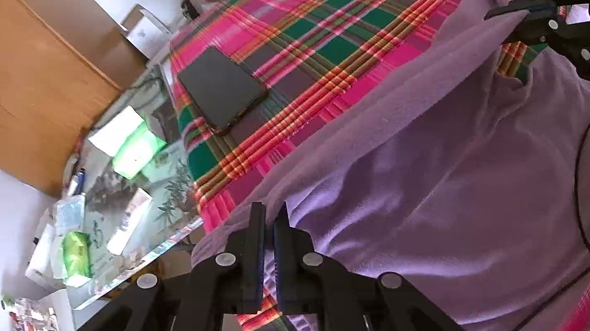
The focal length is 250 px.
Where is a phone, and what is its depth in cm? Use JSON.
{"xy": [222, 89], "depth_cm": 30.4}
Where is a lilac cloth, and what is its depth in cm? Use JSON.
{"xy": [441, 181], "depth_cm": 15.9}
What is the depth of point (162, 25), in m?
1.18
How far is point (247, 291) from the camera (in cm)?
6.5
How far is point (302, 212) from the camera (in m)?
0.17
